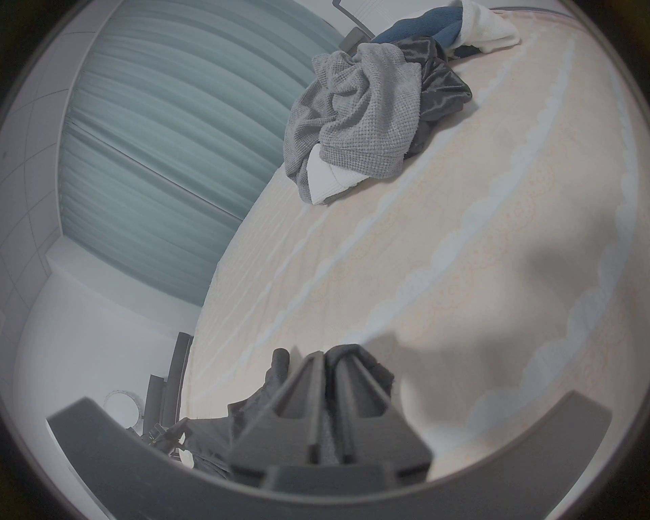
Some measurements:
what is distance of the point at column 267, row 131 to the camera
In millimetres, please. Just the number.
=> 1096
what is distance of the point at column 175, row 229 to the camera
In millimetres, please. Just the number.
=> 1408
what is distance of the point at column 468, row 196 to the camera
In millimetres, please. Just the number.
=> 89
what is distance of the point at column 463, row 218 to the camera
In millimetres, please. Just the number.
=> 87
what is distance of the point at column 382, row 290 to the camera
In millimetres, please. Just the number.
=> 113
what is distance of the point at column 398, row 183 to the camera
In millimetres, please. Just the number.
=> 143
